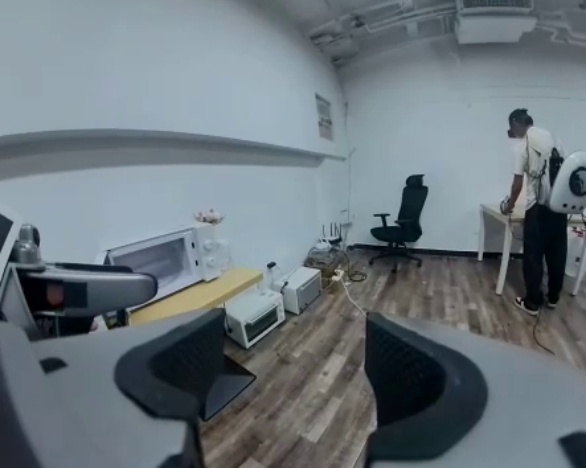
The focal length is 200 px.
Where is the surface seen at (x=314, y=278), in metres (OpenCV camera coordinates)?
(0.199, 0.421, 1.869)

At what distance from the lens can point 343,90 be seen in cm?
273.1

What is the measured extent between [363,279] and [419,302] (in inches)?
27.60

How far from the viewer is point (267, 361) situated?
1.230 m

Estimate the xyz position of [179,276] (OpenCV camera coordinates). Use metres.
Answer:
(-0.495, 0.193, 0.805)

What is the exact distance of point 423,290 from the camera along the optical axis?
5.929 feet

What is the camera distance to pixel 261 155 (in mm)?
1705

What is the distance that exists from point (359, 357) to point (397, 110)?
306.5cm

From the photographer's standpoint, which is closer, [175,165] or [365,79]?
[175,165]

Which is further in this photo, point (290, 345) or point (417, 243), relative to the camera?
point (417, 243)

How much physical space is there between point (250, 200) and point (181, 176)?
24.12 inches

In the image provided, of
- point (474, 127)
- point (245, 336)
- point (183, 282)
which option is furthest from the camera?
point (474, 127)

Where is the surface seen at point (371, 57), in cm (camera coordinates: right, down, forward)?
(121.1, -272.8, 230.9)

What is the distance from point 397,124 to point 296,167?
1.715m

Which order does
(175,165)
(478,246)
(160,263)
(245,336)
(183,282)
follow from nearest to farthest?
1. (183,282)
2. (160,263)
3. (175,165)
4. (245,336)
5. (478,246)

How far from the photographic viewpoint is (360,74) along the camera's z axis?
8.183 ft

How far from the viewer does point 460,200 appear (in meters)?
2.200

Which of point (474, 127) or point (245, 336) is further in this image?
point (474, 127)

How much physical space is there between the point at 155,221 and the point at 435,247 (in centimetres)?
325.8

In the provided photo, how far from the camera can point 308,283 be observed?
1806mm

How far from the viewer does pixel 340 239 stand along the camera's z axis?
2.460m

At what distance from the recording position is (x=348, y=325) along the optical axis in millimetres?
1505

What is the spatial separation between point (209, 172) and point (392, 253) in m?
2.547
